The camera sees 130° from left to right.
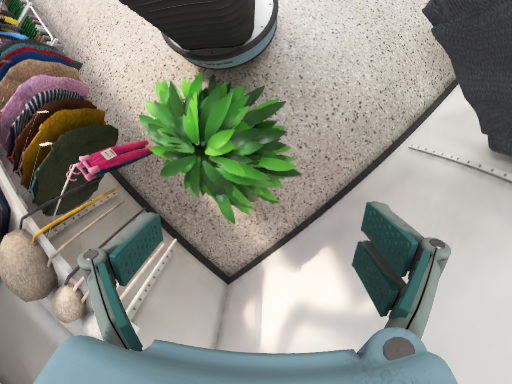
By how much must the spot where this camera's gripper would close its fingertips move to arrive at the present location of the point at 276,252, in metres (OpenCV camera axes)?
(0.109, 0.303, 1.062)

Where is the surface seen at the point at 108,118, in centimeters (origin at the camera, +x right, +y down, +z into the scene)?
(-85.2, -42.5, 106.6)

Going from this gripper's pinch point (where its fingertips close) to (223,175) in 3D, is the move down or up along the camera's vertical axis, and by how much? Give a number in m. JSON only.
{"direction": "up", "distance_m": 0.068}

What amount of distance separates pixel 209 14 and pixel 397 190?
89.1cm

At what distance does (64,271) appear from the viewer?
1.100 ft

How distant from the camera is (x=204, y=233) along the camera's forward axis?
1260mm

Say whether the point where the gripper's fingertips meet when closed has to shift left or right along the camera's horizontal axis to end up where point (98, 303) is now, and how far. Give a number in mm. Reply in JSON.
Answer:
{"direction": "left", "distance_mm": 57}

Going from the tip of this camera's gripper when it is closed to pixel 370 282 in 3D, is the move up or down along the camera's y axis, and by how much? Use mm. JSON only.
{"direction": "down", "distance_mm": 25}

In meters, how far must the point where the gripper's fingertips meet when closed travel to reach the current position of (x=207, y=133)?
0.486

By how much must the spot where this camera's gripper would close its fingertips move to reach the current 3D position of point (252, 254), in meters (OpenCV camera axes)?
(-0.023, 0.342, 1.162)

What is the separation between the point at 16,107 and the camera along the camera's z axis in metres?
0.403

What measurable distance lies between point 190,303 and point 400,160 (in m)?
1.207

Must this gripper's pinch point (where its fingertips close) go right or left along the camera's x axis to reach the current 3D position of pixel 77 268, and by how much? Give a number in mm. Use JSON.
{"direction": "left", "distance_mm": 376}

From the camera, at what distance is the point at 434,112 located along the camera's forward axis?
90.6cm

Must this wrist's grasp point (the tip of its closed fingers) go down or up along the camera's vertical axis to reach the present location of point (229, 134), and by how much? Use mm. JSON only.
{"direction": "up", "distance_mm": 174}

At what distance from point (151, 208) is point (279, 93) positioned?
0.935 meters

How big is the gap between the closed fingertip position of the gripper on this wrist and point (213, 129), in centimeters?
48.2

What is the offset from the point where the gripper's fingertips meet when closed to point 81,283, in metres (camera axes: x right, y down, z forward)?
(-0.369, 0.169, 0.220)

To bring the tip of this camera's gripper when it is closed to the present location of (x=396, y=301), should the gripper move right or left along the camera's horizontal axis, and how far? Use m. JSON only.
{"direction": "right", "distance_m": 0.065}

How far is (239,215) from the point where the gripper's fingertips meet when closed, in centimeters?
109.5
